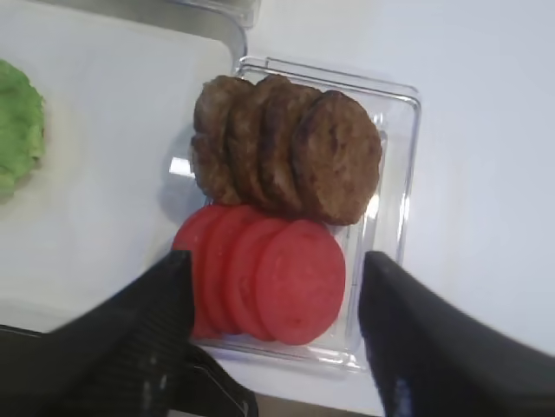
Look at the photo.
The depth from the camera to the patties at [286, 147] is 10.6 inches.
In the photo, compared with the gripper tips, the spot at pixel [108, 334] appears lower.
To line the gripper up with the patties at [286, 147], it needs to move 0.2 inches to the right.
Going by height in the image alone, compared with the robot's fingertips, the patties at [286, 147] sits higher.
